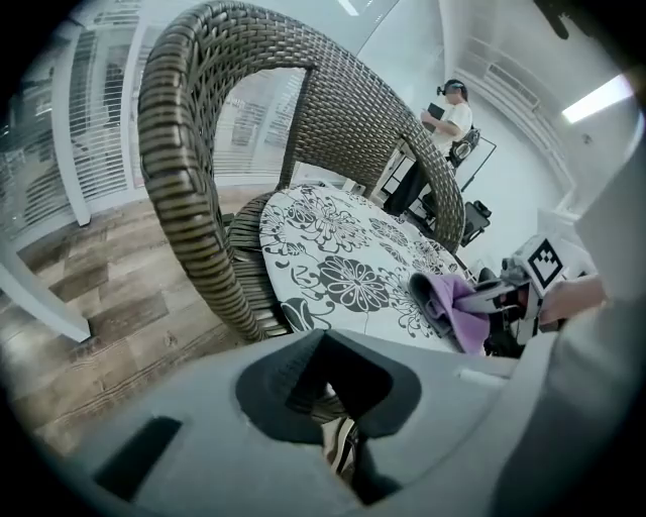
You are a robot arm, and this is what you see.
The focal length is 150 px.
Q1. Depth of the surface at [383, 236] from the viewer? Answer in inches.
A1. It's 11.2 inches away.

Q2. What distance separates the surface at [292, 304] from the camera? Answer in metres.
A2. I'd estimate 0.109 metres.

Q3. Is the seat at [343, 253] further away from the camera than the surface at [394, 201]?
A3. no

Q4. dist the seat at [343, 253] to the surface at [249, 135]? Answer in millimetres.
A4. My estimate is 1044 millimetres.

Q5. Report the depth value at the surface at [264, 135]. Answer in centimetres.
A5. 79.6 centimetres or so.

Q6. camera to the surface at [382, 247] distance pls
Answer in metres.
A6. Estimated at 0.246 metres.

